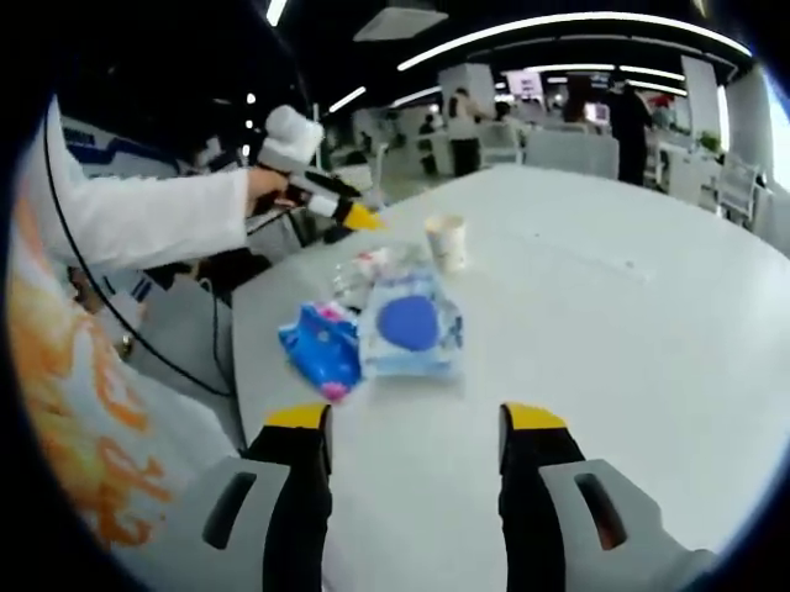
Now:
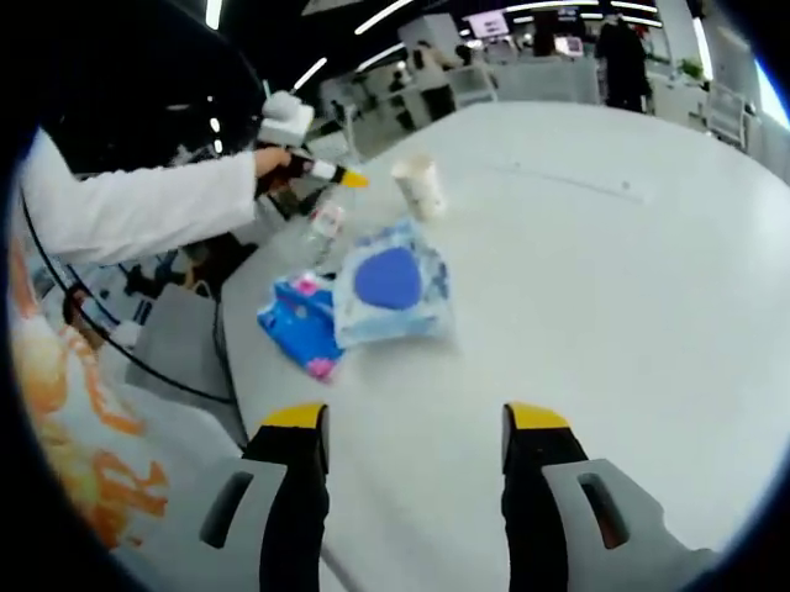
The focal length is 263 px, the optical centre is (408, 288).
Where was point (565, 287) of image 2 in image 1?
[564, 351]
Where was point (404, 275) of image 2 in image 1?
[423, 321]
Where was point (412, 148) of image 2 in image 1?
[439, 201]
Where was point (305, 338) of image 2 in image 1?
[324, 361]
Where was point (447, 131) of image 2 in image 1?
[473, 189]
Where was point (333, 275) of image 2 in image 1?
[359, 309]
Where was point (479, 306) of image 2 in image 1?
[488, 359]
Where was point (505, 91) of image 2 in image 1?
[530, 153]
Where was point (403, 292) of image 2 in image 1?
[421, 336]
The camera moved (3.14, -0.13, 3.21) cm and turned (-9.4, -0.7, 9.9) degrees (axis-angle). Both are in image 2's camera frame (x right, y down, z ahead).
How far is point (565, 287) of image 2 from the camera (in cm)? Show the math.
Same point in image 1: (564, 351)
Lens distortion: too large to triangulate
Estimated depth ≈ 22.1 cm
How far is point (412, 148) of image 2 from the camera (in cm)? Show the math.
Same point in image 1: (439, 201)
Lens distortion: too large to triangulate
Estimated depth ≈ 67.1 cm
